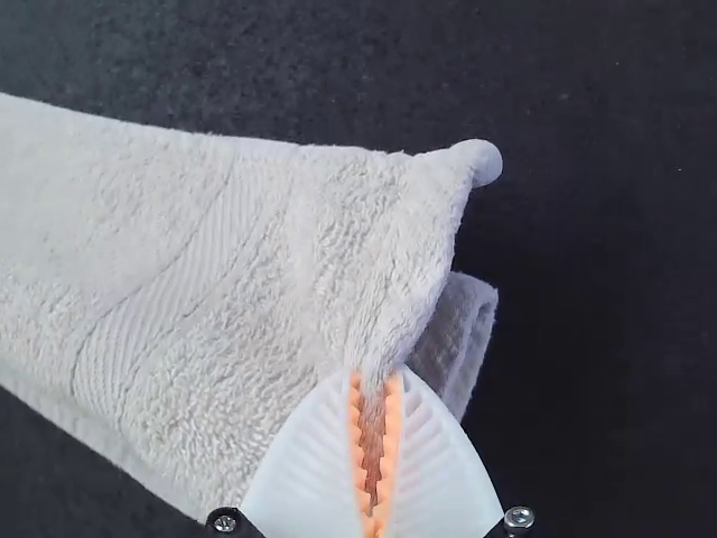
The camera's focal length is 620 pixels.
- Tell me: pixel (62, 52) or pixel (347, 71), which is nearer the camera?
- Pixel (347, 71) is closest.
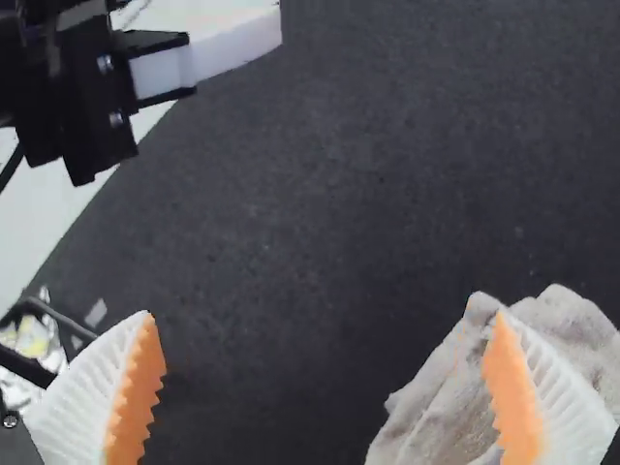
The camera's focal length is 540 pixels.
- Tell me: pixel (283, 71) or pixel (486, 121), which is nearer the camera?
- Pixel (486, 121) is closest.
